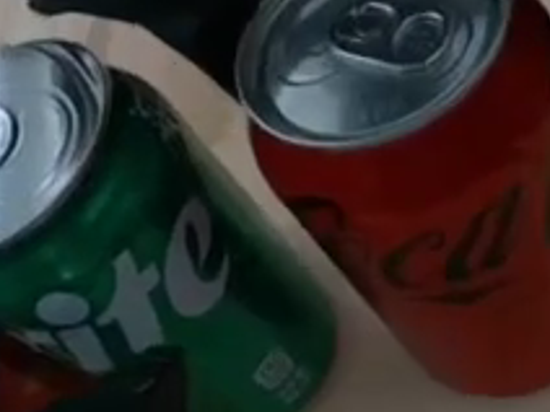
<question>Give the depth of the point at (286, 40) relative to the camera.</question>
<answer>Approximately 171 millimeters.</answer>
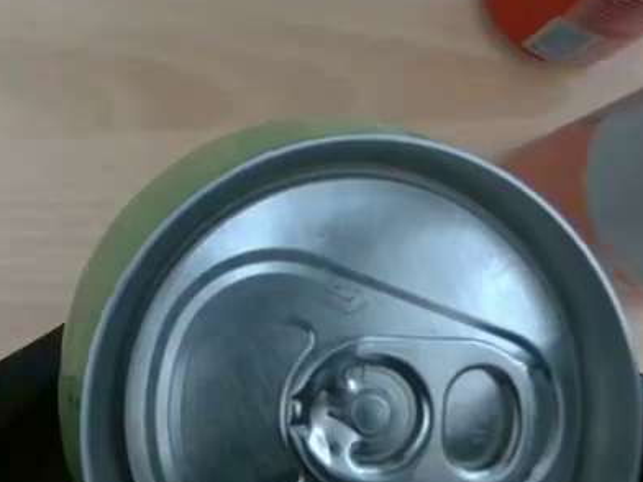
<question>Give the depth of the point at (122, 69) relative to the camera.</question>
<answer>Approximately 195 millimeters.</answer>
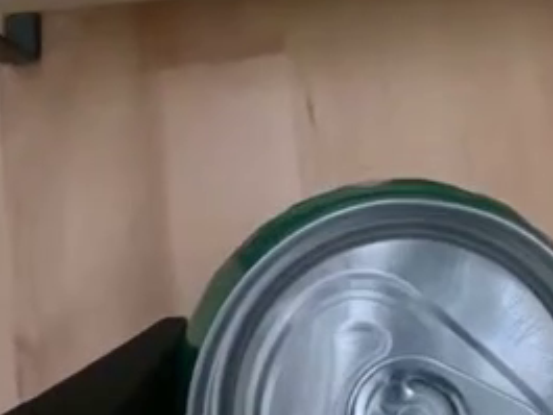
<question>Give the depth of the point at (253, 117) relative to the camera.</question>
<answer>Approximately 214 millimeters.</answer>
